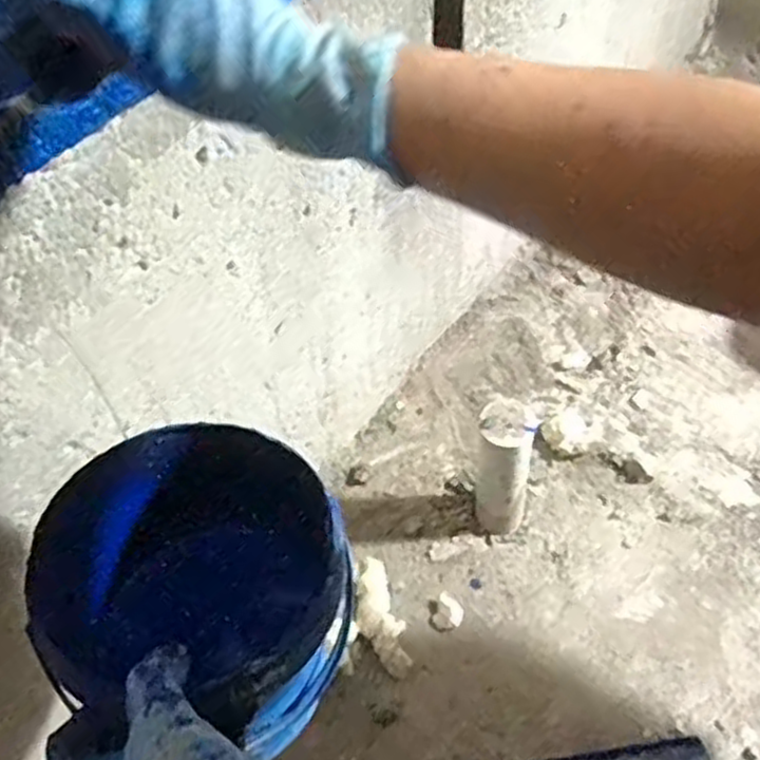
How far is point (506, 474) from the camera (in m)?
0.745
